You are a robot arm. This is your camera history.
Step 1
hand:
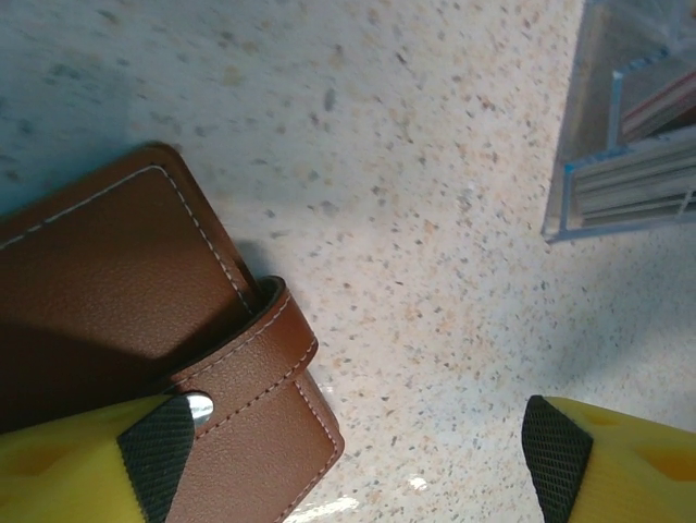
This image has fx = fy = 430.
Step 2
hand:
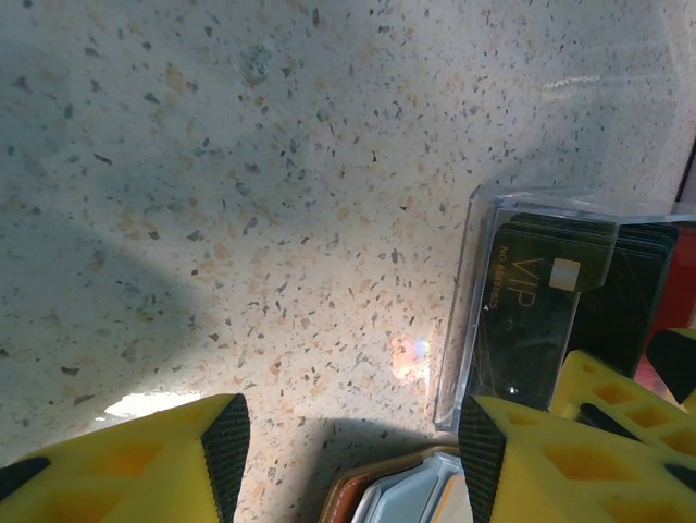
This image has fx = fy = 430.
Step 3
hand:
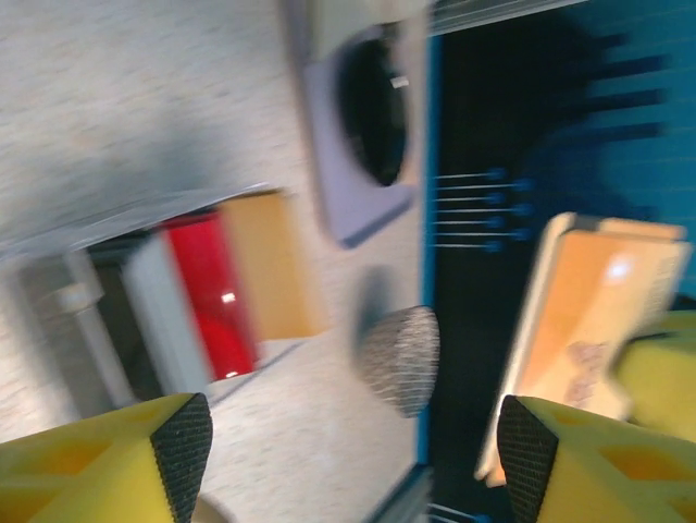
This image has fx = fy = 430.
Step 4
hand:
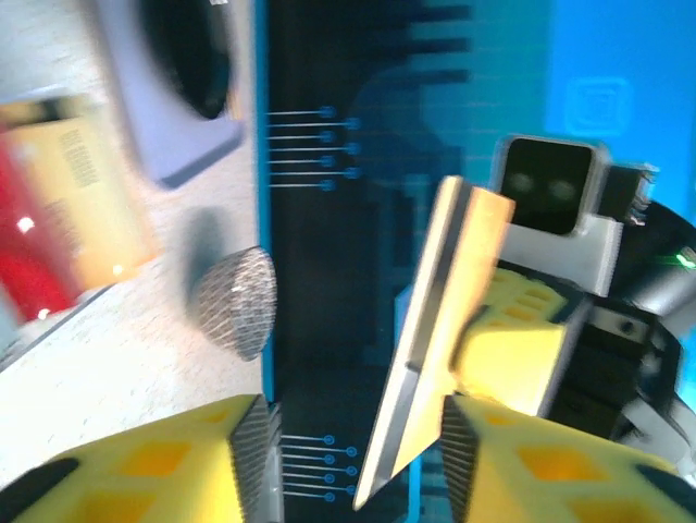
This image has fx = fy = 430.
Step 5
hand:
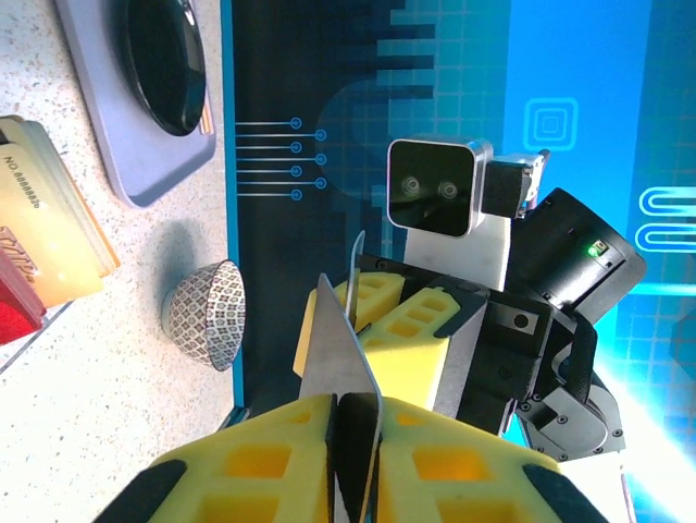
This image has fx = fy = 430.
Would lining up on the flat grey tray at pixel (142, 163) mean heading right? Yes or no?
No.
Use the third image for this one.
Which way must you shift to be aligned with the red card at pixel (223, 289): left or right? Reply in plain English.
The red card at pixel (223, 289)? left.
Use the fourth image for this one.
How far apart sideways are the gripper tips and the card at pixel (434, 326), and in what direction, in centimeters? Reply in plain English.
Maybe 2.1 centimetres right.
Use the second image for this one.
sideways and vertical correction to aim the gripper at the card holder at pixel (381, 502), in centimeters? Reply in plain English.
Roughly 1.0 centimetres right and 6.4 centimetres down.
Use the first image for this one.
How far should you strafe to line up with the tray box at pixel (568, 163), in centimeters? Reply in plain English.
Just about 8.9 centimetres right.
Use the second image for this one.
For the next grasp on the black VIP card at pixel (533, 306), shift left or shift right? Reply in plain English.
For the black VIP card at pixel (533, 306), it's right.
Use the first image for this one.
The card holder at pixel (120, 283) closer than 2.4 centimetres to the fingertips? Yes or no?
No.
